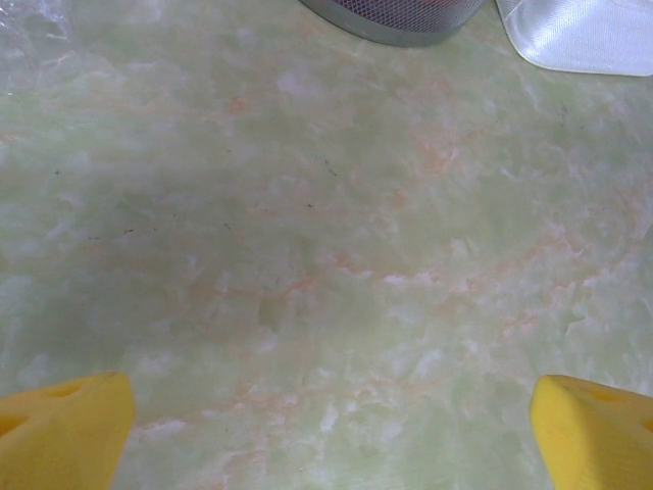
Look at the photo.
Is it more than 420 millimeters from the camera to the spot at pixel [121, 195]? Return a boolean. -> false
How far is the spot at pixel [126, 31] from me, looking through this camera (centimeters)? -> 24.3 centimeters
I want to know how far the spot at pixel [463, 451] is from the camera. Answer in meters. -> 0.239 meters
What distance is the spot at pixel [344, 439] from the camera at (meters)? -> 0.217 meters
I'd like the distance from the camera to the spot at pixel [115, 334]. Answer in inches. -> 7.7 inches
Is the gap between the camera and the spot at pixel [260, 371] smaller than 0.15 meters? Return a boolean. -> false
